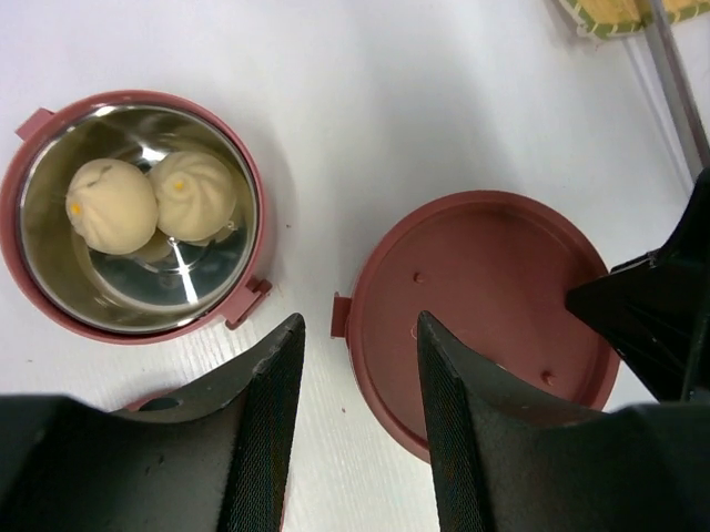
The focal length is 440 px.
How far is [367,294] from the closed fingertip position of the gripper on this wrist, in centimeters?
7.3

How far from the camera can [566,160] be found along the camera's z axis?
1.102ft

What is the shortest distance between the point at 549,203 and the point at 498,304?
14.3 centimetres

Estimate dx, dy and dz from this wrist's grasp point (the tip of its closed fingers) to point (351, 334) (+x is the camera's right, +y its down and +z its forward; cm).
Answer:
(-0.4, 1.5, 6.8)

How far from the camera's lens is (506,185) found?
1.084 feet

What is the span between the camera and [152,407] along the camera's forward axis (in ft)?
0.239

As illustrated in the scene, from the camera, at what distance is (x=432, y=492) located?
31.1 cm

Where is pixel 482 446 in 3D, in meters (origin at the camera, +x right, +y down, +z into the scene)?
(0.018, 0.027, 0.066)

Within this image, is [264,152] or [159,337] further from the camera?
[264,152]

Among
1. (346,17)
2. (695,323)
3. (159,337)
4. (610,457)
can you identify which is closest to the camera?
(610,457)

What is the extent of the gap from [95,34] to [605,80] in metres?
0.386

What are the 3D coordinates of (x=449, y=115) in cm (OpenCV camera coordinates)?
(6.7, -11.5, 32.9)

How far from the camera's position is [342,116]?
321 mm

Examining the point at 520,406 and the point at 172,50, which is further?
the point at 172,50

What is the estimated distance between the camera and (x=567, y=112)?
33.8cm

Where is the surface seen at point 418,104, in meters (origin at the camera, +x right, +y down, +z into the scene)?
(0.043, -0.123, 0.327)

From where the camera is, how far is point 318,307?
12.27 inches

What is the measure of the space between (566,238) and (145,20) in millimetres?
322

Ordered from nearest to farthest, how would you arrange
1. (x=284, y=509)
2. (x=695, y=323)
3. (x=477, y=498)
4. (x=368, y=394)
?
(x=477, y=498) → (x=695, y=323) → (x=368, y=394) → (x=284, y=509)

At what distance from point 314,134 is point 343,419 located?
0.207 m

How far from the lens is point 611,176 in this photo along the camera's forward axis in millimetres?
339

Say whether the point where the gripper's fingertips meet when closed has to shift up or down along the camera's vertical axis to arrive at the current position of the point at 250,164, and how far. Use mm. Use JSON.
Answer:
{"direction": "up", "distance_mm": 78}

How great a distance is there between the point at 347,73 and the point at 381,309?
0.643ft

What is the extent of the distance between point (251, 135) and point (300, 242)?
8.5cm

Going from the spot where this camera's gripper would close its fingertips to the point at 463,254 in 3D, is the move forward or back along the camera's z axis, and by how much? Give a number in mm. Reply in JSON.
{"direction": "forward", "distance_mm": 80}

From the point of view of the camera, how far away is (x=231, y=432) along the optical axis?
0.225 ft

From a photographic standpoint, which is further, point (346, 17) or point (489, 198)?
point (346, 17)
